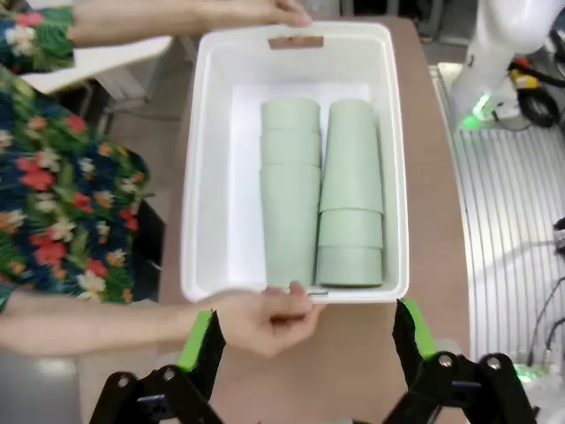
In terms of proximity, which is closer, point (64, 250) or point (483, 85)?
point (64, 250)

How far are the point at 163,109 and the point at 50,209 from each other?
5.672ft

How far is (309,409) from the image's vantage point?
1.629ft

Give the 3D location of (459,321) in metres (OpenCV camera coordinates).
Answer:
(0.316, 0.187, 0.499)

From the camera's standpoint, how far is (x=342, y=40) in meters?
0.38

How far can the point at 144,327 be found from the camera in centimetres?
29.7

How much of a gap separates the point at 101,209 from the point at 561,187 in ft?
3.85

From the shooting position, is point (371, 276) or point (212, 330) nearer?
point (212, 330)

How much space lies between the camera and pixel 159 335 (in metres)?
0.30

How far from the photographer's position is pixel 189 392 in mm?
86

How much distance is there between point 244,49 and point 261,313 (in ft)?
1.13

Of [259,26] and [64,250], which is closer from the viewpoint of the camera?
[259,26]

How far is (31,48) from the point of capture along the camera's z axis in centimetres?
33.6

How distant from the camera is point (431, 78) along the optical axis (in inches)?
26.14

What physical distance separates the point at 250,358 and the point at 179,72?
6.994 feet

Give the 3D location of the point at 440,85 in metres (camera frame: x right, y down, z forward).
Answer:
(0.461, -0.391, 0.810)

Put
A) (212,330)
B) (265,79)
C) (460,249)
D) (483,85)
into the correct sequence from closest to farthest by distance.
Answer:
(212,330)
(265,79)
(460,249)
(483,85)

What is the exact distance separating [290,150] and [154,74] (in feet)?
7.13

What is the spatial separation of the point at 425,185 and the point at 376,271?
12.88 inches

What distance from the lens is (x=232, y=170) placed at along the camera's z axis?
457mm

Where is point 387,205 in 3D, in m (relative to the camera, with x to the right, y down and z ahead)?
(0.121, -0.015, 0.360)

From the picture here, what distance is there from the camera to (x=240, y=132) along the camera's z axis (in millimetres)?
464

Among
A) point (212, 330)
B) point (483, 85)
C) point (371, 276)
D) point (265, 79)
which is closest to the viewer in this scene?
point (212, 330)
